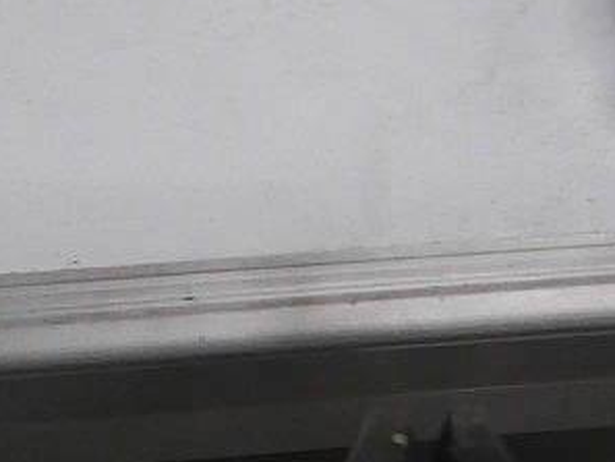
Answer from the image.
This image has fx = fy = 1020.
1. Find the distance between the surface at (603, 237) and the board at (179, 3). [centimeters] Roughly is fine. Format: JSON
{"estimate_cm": 10}
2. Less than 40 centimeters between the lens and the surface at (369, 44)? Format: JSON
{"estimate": true}
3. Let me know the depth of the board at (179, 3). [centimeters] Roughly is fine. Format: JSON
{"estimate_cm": 22}
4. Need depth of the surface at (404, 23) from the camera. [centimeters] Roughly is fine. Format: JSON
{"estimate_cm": 21}
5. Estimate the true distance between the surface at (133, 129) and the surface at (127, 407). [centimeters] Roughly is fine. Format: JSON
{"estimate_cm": 6}
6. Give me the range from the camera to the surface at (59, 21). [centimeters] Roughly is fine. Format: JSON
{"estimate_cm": 22}
